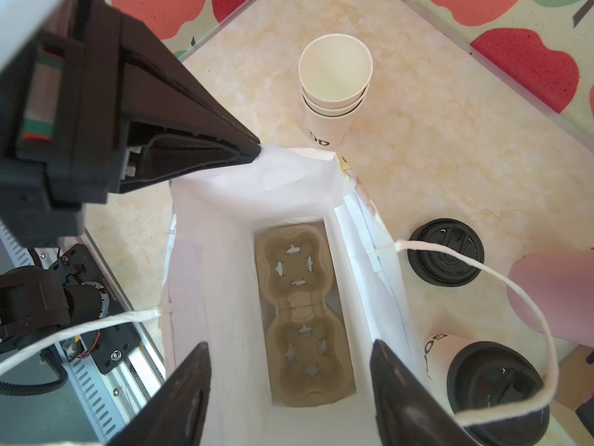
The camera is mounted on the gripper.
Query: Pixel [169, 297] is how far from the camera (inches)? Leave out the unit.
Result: 5.7
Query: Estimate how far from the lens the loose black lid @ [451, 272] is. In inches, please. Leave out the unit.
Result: 13.6
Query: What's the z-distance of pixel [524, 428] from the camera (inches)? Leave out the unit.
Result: 9.6
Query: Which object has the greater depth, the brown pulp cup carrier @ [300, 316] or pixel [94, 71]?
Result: brown pulp cup carrier @ [300, 316]
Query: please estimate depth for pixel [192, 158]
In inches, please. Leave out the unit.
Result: 5.5
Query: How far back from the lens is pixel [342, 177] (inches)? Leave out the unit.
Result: 6.0
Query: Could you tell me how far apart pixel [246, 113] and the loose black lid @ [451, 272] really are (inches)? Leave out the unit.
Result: 16.0
